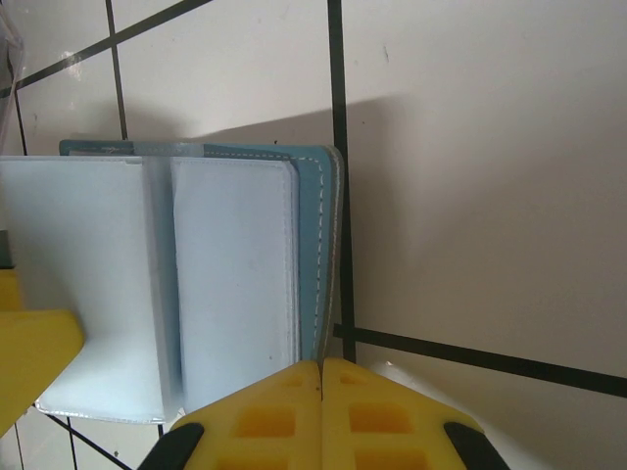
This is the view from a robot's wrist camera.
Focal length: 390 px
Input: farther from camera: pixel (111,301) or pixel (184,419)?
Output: pixel (111,301)
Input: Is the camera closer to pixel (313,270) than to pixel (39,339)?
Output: yes
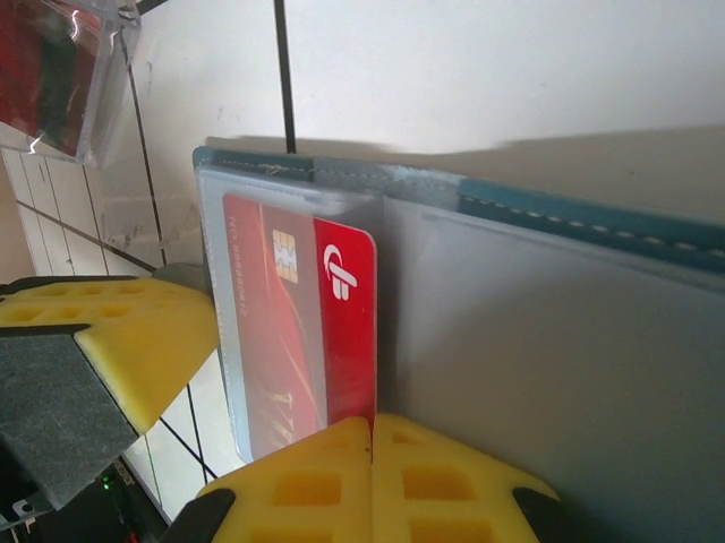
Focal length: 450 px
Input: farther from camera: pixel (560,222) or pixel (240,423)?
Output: pixel (240,423)
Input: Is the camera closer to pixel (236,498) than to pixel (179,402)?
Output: yes
